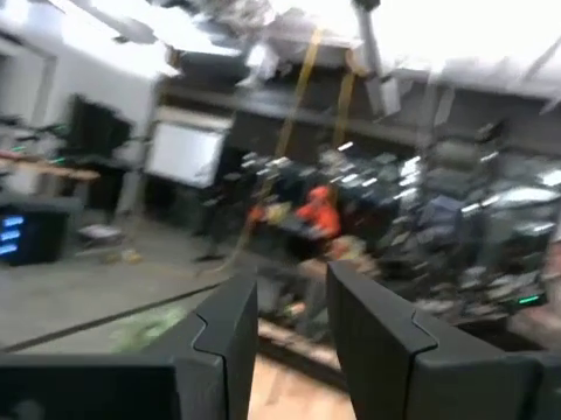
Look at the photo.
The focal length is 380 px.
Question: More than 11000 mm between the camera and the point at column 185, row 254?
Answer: No

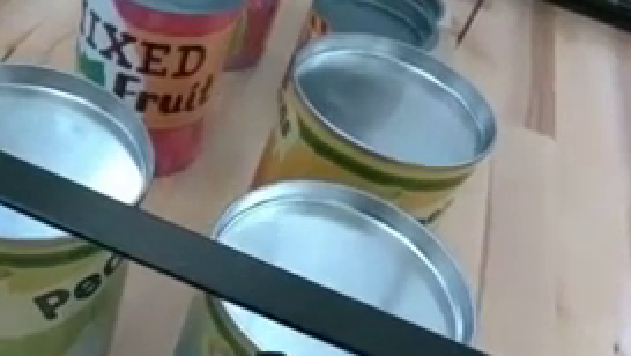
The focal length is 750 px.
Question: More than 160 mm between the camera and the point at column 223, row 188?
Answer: Yes

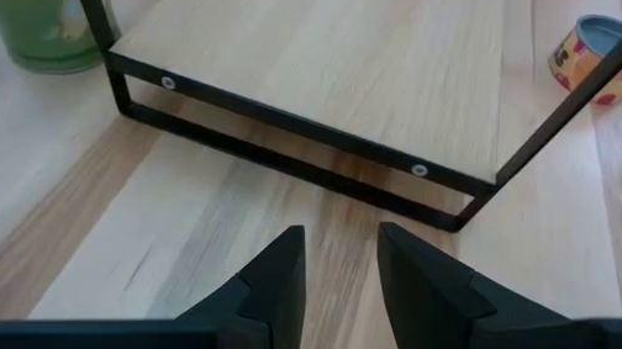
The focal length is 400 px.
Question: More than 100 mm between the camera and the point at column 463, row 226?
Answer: Yes

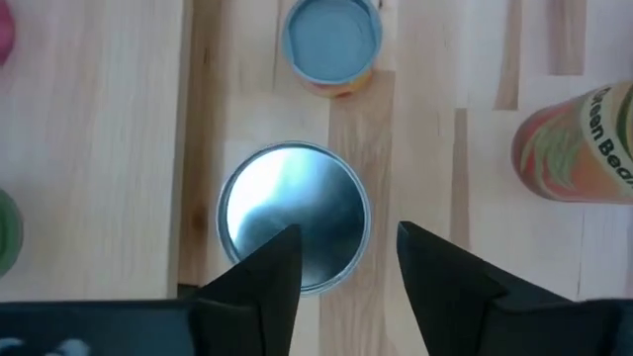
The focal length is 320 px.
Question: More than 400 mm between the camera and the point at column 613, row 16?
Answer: No

